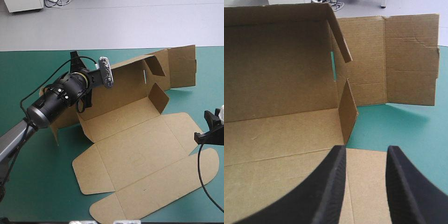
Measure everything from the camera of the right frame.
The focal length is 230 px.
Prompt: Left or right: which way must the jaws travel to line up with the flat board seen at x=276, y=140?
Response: left

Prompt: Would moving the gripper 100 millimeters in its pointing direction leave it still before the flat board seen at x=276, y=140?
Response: Yep.

